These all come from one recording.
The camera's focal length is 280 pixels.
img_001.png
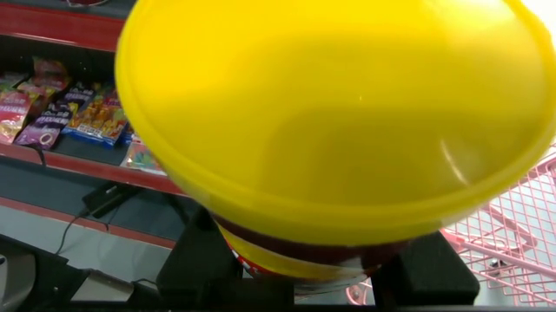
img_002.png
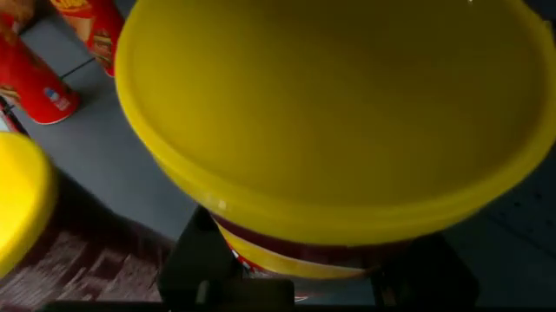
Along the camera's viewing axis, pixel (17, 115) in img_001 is 810mm out.
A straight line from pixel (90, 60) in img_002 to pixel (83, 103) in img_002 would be 107mm long.
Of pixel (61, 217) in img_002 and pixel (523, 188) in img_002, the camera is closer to pixel (61, 217) in img_002.
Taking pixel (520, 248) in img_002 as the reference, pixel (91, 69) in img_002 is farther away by 202mm.
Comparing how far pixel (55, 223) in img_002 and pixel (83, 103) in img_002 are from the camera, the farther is pixel (83, 103) in img_002.
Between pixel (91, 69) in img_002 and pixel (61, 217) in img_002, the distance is 463mm.
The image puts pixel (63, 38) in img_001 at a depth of 382mm.
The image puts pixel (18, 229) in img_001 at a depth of 1128mm.
